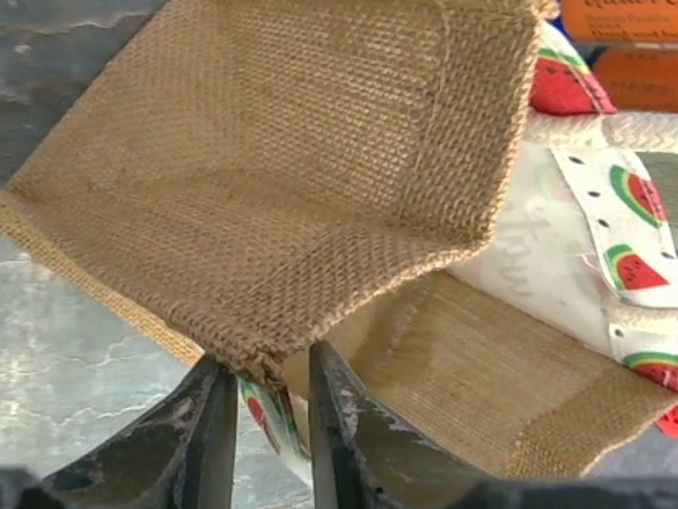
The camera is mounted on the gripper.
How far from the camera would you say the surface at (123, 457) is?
78 millimeters
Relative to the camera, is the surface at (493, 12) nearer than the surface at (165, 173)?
yes
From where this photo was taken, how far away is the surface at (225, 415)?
95 millimeters
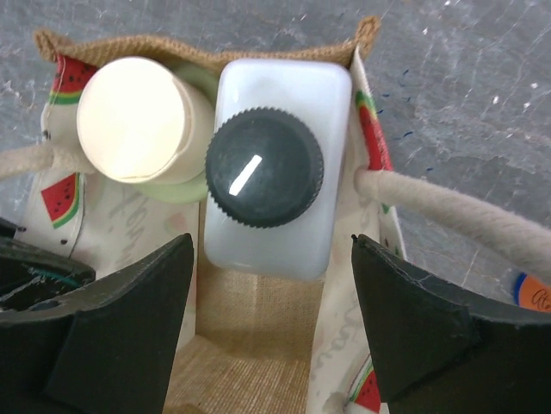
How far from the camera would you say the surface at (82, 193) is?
165 millimeters
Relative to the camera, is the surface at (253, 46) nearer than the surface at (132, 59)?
no
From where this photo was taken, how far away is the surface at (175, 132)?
123 millimeters
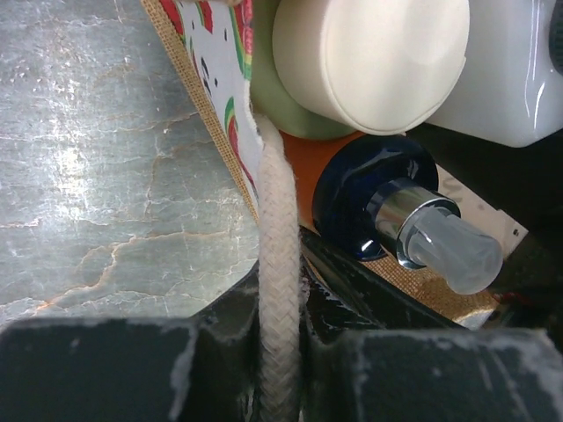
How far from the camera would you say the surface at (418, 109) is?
96 millimeters
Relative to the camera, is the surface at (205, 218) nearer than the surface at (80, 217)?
no
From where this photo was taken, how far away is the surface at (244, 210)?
271 millimeters
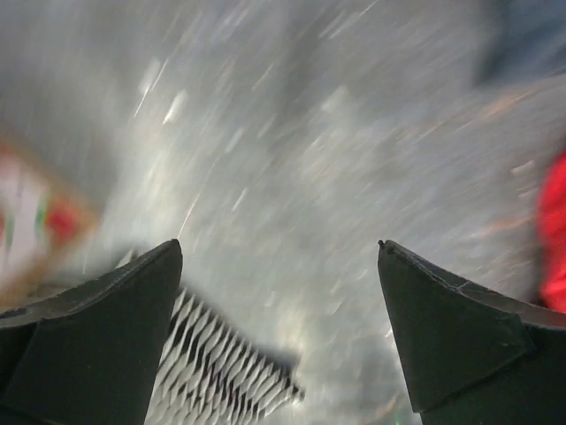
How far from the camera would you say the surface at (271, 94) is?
235 millimeters
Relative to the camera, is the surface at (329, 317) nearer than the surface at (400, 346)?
no
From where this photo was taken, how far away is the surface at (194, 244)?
282 millimeters
